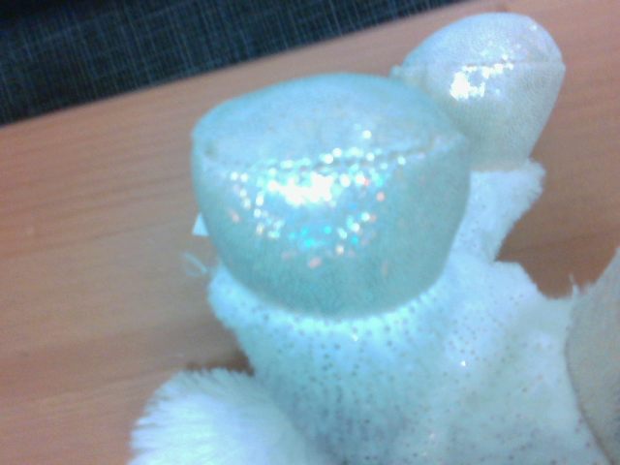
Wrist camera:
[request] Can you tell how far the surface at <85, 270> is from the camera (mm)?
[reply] Somewhere near 248 millimeters.
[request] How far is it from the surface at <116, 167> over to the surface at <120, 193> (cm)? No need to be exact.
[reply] It's about 1 centimeter.
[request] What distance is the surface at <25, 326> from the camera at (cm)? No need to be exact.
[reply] Its depth is about 25 centimeters.
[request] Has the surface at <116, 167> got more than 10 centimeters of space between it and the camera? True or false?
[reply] True
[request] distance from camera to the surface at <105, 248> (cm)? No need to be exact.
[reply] 25 centimeters from the camera.
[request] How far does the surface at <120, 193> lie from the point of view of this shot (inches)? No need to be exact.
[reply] The surface at <120, 193> sits about 10 inches away.
